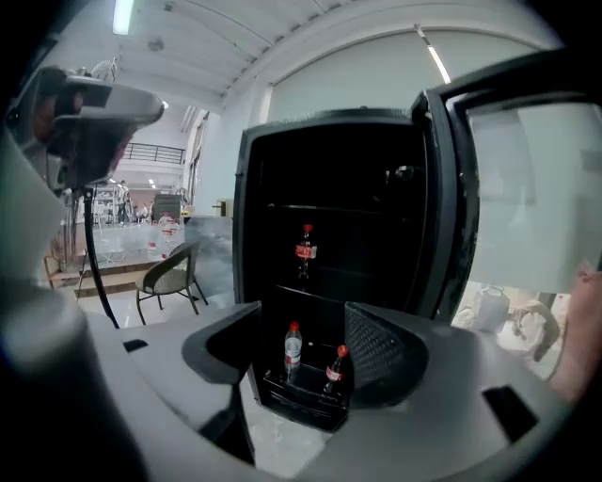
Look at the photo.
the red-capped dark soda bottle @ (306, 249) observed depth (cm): 40.1
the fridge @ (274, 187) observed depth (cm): 36.1
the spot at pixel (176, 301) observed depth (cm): 110.1
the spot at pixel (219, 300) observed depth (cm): 129.4
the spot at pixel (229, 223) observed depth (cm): 145.5
